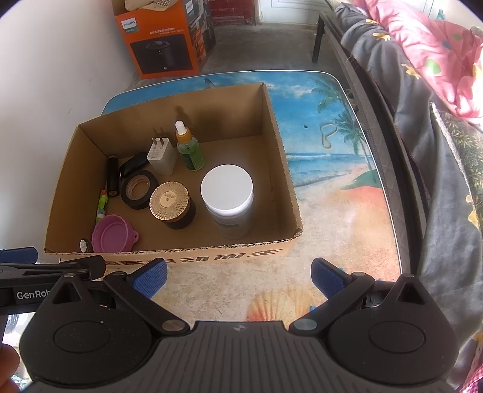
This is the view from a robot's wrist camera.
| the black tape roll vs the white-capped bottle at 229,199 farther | the black tape roll |
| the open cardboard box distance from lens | 21.3 cm |
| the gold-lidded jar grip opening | 5.2 cm |
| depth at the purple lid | 30.8 cm |
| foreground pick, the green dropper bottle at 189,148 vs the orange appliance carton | the green dropper bottle |
